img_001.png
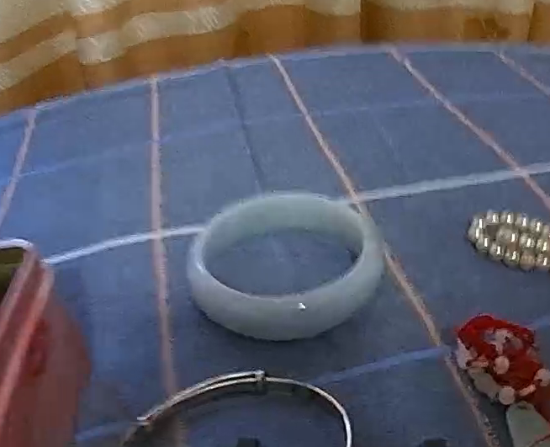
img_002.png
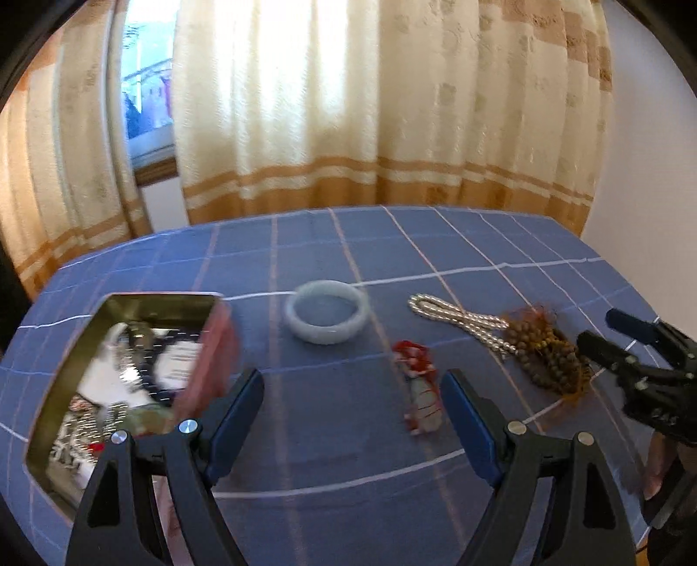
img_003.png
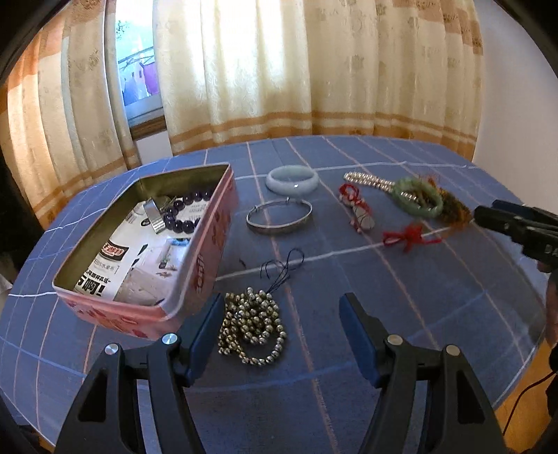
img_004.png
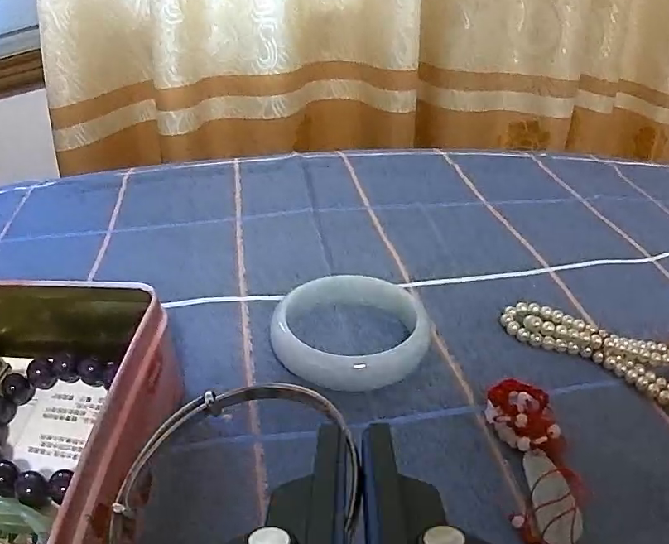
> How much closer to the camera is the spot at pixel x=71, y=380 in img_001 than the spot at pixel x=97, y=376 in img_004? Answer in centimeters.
4.5 cm
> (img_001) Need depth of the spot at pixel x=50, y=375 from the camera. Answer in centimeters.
About 14.0 cm
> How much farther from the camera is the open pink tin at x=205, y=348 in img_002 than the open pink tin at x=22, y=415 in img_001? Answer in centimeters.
2.9 cm
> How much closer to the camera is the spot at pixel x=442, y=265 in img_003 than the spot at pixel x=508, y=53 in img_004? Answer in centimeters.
57.4 cm
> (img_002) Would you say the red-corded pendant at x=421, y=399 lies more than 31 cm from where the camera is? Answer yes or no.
No
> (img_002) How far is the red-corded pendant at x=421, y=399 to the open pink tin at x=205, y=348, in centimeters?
About 14.6 cm
